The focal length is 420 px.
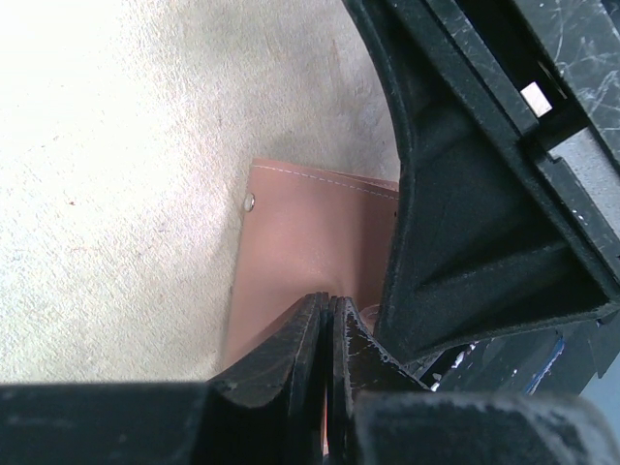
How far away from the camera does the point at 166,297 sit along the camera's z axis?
15.2 centimetres

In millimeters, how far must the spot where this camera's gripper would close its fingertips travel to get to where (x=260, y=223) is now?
38

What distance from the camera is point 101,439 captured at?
3.2cm

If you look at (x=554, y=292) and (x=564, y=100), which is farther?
(x=554, y=292)

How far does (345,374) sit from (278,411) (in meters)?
0.03

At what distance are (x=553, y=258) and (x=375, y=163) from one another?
0.10 metres

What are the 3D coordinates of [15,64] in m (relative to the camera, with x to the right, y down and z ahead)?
(-0.083, -0.048, 0.126)

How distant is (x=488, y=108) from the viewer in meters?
0.08

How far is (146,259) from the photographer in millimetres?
148

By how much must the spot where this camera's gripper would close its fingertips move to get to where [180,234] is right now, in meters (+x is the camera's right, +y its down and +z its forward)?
(-0.052, -0.025, 0.004)

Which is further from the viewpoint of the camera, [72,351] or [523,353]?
[523,353]

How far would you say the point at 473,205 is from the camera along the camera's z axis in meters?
0.11

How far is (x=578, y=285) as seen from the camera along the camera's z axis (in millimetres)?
103

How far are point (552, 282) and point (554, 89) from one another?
0.06 meters

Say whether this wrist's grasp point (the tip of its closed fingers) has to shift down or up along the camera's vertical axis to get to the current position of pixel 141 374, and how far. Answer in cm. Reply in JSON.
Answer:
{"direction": "down", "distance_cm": 2.4}

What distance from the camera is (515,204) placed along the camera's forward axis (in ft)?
0.34

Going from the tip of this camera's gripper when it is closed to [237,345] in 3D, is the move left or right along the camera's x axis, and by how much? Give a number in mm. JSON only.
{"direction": "left", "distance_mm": 34}

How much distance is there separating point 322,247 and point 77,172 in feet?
0.26

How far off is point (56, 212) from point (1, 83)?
0.124 feet

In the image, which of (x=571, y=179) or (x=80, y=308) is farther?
(x=80, y=308)

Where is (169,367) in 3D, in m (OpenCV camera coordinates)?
(-0.051, 0.049, 0.156)

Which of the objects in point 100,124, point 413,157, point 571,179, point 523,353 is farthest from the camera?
point 523,353

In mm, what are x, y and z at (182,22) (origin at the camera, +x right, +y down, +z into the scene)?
(-42, -70, 143)

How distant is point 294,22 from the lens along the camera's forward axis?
16.1cm

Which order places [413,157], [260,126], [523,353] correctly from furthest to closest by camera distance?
[523,353]
[260,126]
[413,157]

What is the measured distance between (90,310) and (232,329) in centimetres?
4.8

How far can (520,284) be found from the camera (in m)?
0.12
